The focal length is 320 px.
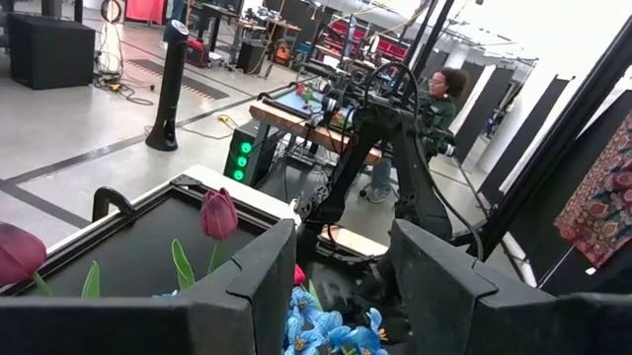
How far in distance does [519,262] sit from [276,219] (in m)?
2.992

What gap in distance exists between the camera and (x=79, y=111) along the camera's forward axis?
9.380 ft

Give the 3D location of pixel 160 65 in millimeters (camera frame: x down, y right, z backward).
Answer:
(-1755, -2415, -4863)

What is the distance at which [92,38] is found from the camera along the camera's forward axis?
10.370ft

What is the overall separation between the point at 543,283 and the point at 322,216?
8.808 ft

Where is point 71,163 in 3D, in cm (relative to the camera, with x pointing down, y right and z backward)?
(-11.7, -171.5, -220.0)

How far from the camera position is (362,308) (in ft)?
1.657

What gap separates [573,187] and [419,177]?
305.5 cm

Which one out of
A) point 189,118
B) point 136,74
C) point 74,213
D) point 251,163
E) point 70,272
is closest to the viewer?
point 70,272

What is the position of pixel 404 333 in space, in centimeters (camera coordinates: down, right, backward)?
(22.8, 12.7, -47.0)

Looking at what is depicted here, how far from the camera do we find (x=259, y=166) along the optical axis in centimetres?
236.5

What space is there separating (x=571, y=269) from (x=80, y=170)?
3583 mm

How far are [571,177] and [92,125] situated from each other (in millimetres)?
4231

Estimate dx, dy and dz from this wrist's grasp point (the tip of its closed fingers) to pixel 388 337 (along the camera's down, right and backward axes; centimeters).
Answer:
(21.0, 9.2, -35.1)

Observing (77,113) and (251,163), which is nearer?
(251,163)

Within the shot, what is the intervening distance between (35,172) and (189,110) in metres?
1.928

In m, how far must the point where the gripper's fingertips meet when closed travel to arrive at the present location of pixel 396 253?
0.019

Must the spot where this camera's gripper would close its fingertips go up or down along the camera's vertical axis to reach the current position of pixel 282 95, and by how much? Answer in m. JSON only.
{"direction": "up", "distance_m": 0.595}

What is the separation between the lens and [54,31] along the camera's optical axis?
2.830 metres

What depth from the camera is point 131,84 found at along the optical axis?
384.3 centimetres

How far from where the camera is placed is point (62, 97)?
9.799ft

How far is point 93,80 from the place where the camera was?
132.39 inches

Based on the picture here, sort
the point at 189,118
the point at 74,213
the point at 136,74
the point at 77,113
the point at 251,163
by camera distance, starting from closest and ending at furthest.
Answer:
the point at 74,213 < the point at 251,163 < the point at 77,113 < the point at 189,118 < the point at 136,74

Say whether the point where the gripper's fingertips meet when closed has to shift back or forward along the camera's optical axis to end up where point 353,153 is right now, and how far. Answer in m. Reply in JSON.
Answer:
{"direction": "forward", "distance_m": 0.552}

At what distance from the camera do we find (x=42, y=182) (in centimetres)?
195.1

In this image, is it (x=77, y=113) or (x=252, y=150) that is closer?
(x=252, y=150)

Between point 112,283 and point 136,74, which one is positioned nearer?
point 112,283
